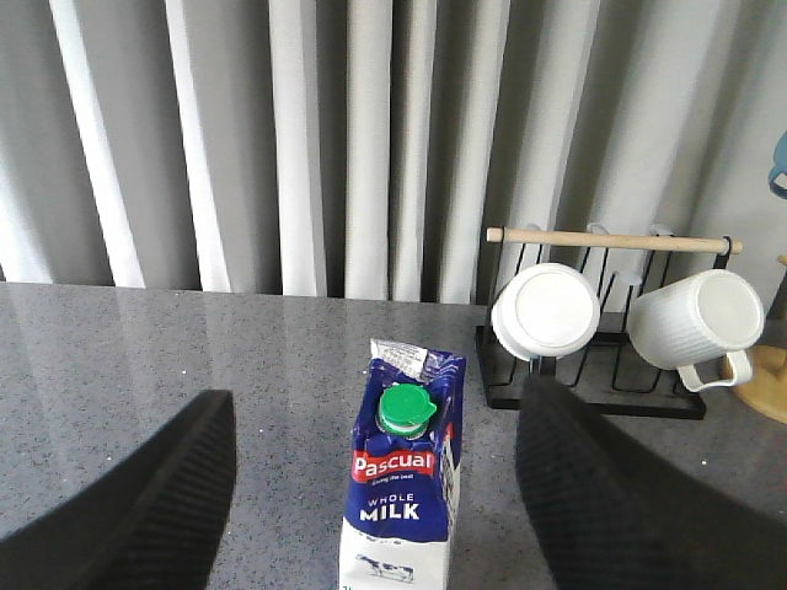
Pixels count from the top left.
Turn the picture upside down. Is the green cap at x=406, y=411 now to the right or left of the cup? right
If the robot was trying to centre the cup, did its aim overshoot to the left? yes
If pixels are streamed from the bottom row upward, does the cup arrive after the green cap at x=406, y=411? yes
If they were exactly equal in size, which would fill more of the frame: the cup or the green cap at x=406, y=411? the green cap
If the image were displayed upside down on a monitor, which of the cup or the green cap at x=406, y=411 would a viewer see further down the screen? the cup
